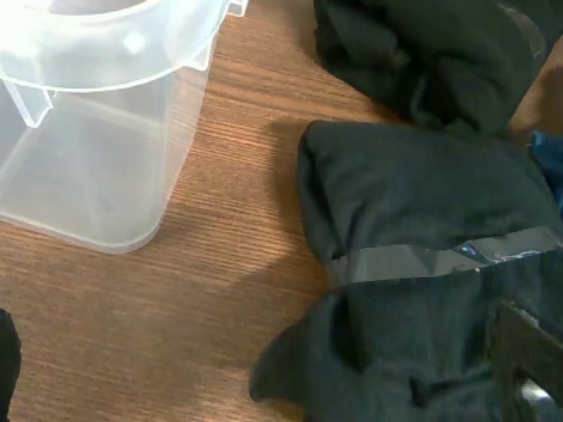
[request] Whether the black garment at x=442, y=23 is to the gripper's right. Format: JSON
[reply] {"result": true}
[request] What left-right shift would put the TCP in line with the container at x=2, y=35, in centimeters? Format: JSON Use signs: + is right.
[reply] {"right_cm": -5.0}
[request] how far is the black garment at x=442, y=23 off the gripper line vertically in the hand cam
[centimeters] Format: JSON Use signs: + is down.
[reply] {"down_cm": -4.4}
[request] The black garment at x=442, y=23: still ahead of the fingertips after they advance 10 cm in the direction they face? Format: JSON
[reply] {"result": true}
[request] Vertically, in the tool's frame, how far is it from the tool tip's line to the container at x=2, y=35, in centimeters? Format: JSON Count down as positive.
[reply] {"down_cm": -5.6}
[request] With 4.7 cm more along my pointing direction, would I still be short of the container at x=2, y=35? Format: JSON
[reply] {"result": false}
